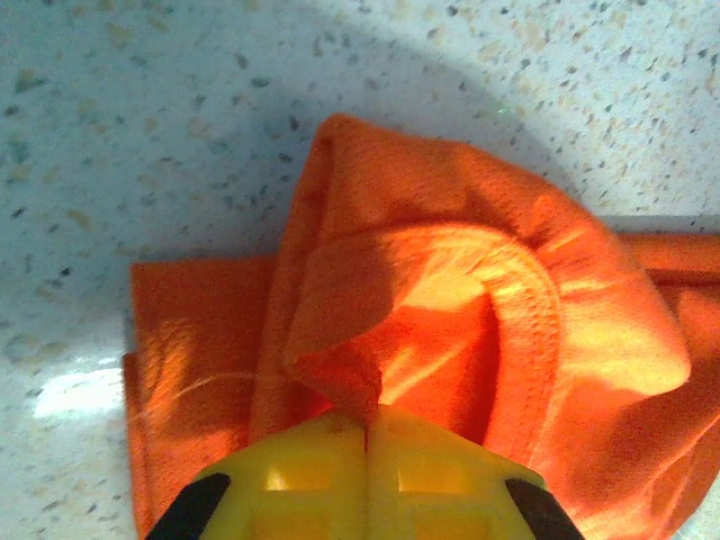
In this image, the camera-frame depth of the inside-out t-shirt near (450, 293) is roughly 9.7 cm.
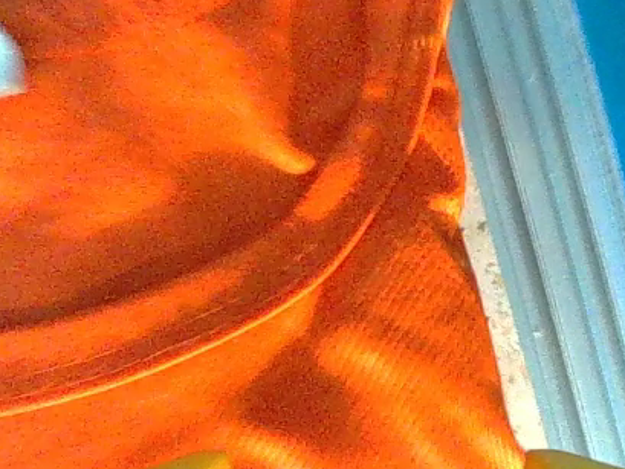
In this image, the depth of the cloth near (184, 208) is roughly 11.9 cm.
